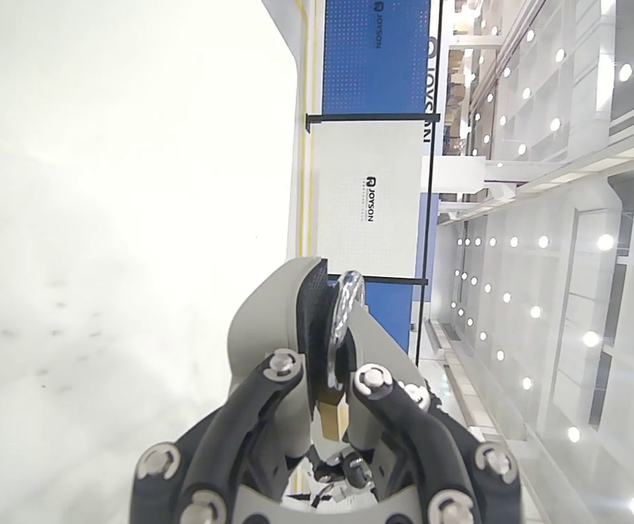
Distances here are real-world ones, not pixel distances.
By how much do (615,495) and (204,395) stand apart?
268.80 inches

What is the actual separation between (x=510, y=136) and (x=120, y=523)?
29.227 ft

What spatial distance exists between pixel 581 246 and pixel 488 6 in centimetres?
573.8

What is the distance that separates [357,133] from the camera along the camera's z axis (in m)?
3.161

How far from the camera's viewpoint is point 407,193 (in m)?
3.083

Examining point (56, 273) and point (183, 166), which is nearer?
point (56, 273)

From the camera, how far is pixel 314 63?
10.572 feet

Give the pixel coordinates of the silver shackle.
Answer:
[346,306]

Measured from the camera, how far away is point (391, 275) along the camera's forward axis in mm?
3228

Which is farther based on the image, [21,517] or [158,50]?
[158,50]

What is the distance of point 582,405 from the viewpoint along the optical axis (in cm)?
532.4

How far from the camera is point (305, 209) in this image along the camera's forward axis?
3.312 meters

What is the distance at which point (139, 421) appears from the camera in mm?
297

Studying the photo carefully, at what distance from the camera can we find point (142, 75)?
279mm

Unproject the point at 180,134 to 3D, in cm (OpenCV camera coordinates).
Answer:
(-12.6, -11.7, 33.1)

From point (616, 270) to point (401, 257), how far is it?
479.1 centimetres

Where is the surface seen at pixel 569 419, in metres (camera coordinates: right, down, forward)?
(4.473, 2.760, 5.449)

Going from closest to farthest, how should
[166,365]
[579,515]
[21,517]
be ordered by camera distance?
1. [21,517]
2. [166,365]
3. [579,515]
